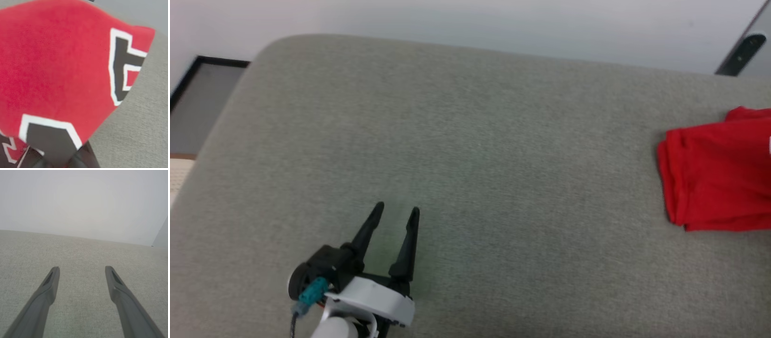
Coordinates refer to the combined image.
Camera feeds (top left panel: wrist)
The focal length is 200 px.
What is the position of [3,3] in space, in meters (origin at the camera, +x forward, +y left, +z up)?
(0.246, 0.103, 0.104)

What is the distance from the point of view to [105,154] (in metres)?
0.243

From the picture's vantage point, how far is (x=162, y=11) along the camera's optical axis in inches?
24.84

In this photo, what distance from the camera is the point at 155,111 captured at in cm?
29.8

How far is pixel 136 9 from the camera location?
0.638 metres

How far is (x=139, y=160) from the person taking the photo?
262mm

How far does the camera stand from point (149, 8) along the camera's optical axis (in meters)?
0.628

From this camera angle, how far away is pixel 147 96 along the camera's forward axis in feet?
0.982

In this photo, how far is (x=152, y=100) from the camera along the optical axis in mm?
302

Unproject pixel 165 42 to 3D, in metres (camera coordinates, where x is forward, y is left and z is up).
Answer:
(0.360, -0.138, 0.070)

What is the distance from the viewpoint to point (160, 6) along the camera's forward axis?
2.010 feet
